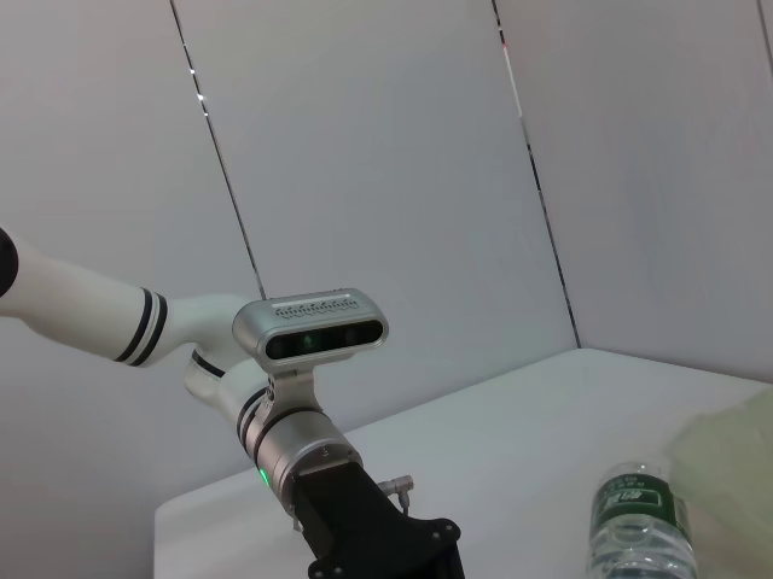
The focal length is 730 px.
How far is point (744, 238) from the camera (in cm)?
70.7
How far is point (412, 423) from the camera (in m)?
0.899
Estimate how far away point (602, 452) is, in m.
0.668
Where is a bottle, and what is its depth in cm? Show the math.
Pixel: (638, 527)
Edge pixels: (591, 520), (687, 520)
Apparent span = 687 - 591 = 96 px
Physical span ≈ 5.4 cm
Depth = focal length · physical span / apparent span = 730 · 5.4 / 96 = 41.1 cm
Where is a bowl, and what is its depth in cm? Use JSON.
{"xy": [730, 472], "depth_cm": 49.5}
